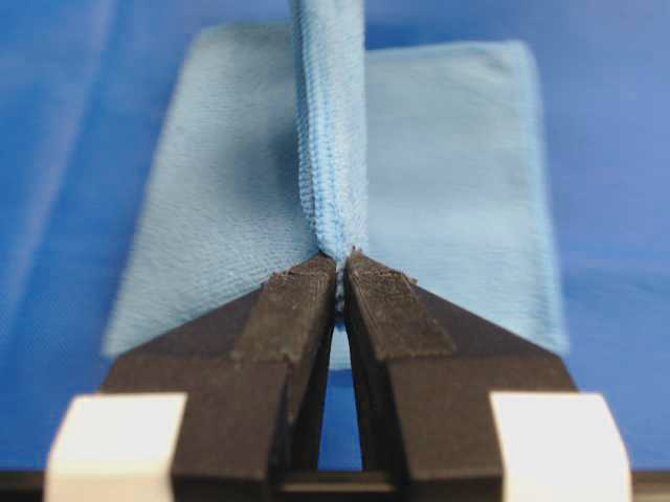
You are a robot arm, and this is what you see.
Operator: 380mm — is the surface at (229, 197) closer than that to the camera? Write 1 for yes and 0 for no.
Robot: 1
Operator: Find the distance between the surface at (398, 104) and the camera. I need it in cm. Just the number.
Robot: 26.3
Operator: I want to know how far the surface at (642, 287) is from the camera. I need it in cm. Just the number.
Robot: 23.2
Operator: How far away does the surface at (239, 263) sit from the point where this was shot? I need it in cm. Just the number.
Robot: 22.6
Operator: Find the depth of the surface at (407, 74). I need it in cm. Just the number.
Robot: 26.9
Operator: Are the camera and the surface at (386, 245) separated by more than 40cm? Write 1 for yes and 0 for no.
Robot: 0
